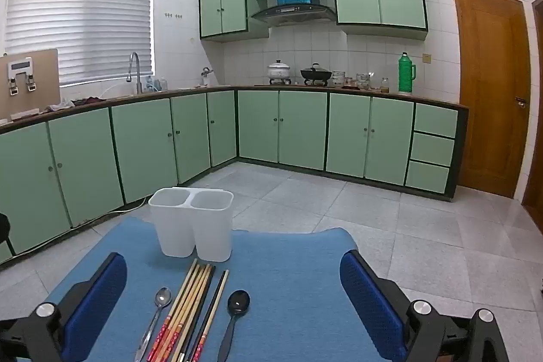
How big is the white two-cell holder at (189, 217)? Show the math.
Physical span ≈ 13.5 cm
Opposite edges: (188, 256), (191, 188)
Apparent span = √((191 - 188)² + (256 - 188)²) = 68 px
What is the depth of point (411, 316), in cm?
6.5
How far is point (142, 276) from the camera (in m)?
0.447
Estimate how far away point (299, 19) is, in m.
2.237
